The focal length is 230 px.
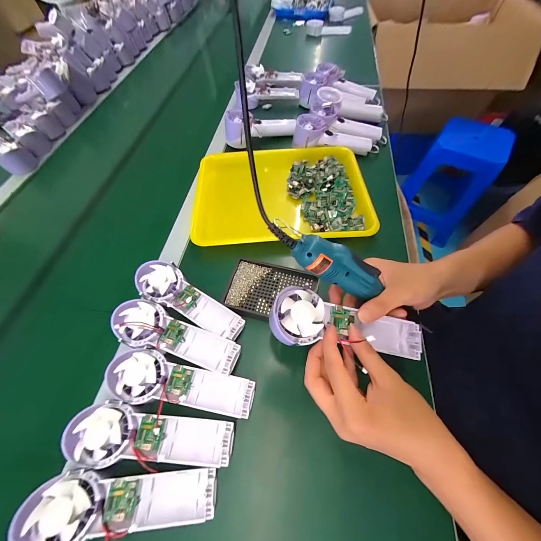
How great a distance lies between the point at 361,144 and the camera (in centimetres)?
53.0

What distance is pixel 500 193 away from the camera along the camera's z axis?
1.055 m

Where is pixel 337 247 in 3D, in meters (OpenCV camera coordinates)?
(0.072, -0.025, 0.250)

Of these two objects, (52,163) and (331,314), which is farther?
(52,163)

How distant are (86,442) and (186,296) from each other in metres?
0.191

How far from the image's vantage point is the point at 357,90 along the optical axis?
62.3 cm

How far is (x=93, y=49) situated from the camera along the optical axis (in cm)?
70.1

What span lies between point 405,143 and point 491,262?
1.437 meters

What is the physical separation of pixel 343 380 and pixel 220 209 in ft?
1.212

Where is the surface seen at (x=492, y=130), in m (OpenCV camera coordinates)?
(0.975, -0.613, 1.019)

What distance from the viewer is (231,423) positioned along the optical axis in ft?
0.897

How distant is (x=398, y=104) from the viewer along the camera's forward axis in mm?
1090

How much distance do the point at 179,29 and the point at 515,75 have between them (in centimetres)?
144.3

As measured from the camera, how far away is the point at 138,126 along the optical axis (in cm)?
107.9

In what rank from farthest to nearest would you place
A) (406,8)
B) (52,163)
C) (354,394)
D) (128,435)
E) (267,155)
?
(406,8), (52,163), (267,155), (128,435), (354,394)

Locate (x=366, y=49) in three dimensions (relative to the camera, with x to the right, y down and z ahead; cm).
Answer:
(39.1, -89.7, 94.1)

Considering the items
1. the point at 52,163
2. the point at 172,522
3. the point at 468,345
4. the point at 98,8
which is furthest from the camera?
the point at 98,8

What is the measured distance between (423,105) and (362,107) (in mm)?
876

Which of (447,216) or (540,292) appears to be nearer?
(540,292)

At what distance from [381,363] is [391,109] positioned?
4.360 feet

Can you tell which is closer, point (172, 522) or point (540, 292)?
point (172, 522)

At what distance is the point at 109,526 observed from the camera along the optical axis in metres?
0.230

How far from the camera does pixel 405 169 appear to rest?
146.6 cm
